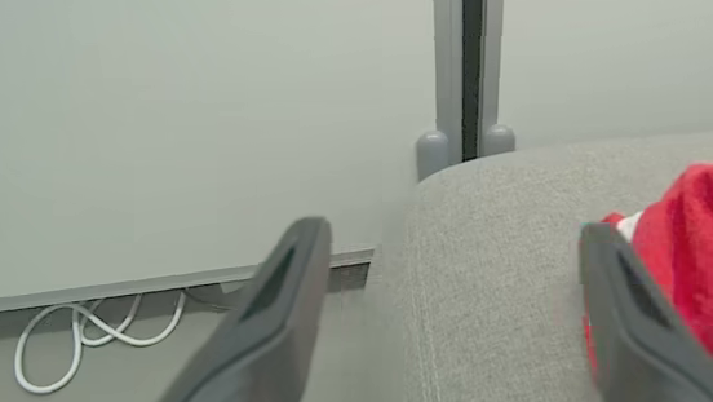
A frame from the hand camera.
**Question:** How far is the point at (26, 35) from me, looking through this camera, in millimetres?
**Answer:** Around 650 mm.

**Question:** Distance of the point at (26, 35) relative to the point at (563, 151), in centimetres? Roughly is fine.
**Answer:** It comes to 52 cm.

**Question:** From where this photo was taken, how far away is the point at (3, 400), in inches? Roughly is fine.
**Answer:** About 31 in from the camera.

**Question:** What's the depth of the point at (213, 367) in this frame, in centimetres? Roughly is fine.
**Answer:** It's roughly 8 cm from the lens.

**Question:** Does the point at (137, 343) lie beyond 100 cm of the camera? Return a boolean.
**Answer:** false

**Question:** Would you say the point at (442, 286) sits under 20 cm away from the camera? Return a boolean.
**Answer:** false

